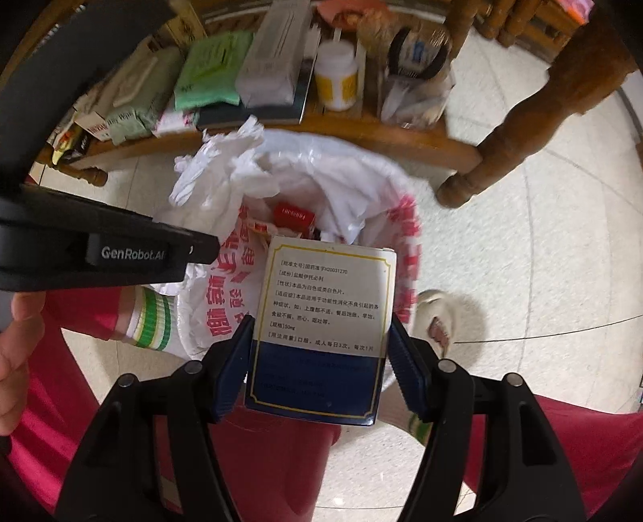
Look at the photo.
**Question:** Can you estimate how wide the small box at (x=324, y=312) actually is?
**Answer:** About 6 cm.

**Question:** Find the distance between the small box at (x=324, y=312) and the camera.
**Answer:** About 10 cm.

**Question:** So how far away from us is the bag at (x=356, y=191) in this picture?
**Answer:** About 24 cm.

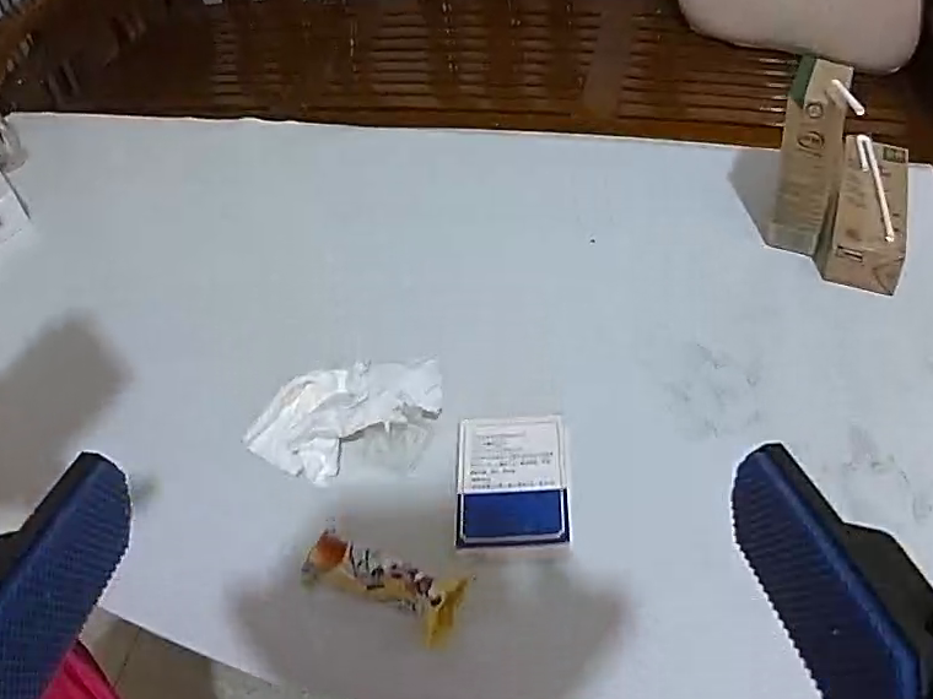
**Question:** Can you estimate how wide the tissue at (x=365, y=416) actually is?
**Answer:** About 6 cm.

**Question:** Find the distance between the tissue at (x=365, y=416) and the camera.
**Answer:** About 42 cm.

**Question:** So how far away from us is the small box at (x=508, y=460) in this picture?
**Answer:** About 40 cm.

